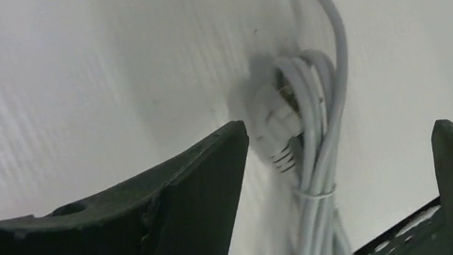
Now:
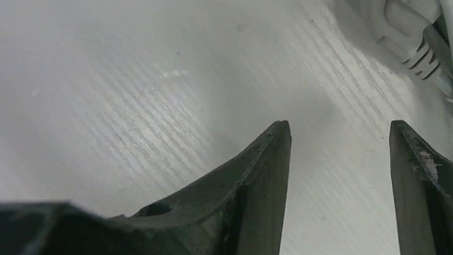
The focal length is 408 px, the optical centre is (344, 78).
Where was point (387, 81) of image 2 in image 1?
[255, 166]
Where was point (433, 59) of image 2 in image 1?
[291, 160]
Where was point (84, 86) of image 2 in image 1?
[7, 116]
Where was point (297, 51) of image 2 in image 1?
[194, 129]
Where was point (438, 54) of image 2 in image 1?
[295, 156]
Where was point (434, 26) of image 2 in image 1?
[298, 137]
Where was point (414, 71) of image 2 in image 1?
[276, 164]
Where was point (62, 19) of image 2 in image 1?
[11, 60]
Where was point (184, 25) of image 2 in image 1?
[112, 89]
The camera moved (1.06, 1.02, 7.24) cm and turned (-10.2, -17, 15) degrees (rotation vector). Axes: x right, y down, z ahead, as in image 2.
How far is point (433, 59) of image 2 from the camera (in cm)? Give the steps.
Match in image 1: (291, 160)
Lens distortion: small
Without the rotation = (291, 160) rotated by (10.2, 17, -15) degrees = (425, 82)
Shift in y = 82 - 59 = 23 px
Pixels from centre = 82 - 78 = 4 px
Depth = (focal length * move down - pixels from centre * move ahead) / shift = (408 * 1.02 - 4 * 7.24) / 23 = (416.16 - 28.96) / 23 = 387.2 / 23 = 16.8 cm
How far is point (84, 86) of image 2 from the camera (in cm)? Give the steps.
Match in image 1: (7, 116)
Lens distortion: too large to triangulate
Estimated depth ≈ 15.9 cm
